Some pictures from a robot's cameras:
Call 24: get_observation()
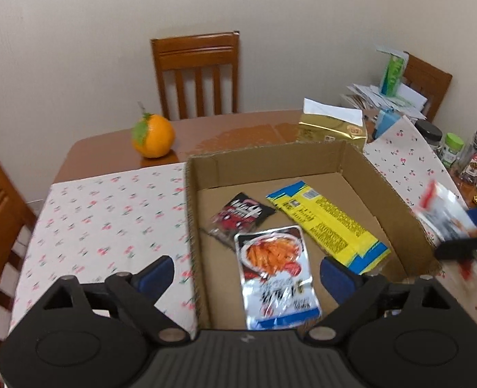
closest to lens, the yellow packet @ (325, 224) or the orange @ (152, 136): yellow packet
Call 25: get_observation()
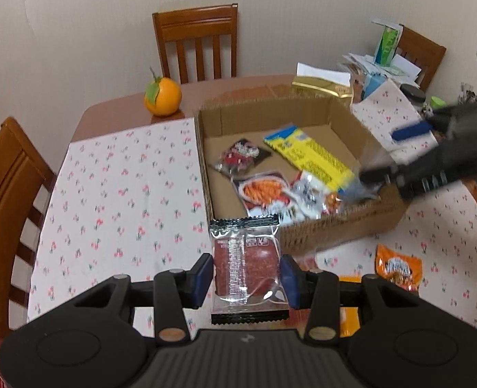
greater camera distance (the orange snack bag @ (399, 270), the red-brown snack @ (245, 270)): orange snack bag
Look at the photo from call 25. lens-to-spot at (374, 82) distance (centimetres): 51
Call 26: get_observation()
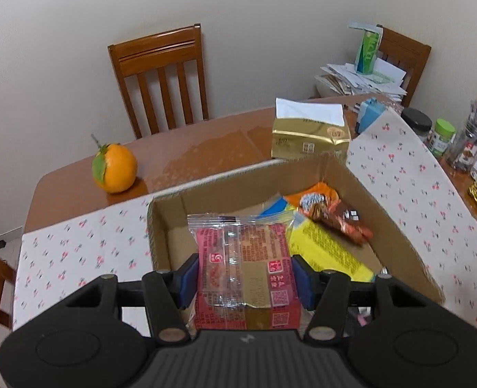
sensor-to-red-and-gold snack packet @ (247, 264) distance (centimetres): 14
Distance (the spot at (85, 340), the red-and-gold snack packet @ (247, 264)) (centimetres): 10
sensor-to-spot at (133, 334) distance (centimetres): 6
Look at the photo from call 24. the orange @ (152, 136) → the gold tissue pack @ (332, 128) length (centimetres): 33
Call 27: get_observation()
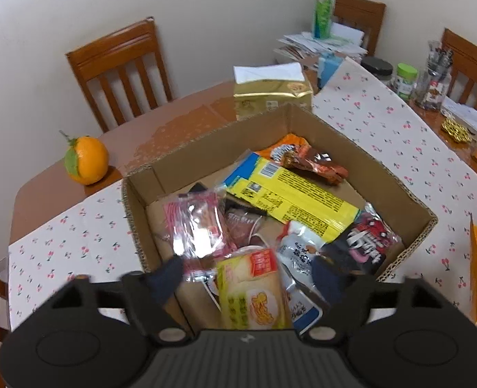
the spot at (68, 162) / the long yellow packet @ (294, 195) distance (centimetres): 35
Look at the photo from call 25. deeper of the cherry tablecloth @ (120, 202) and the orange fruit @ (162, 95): orange fruit
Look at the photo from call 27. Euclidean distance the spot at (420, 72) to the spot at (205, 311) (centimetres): 60
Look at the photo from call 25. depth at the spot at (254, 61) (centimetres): 123
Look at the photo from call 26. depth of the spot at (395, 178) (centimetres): 40
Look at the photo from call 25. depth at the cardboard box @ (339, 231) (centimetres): 27
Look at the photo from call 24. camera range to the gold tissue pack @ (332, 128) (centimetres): 44
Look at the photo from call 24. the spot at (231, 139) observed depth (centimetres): 52
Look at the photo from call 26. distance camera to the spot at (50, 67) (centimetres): 78
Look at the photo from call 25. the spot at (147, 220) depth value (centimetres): 34
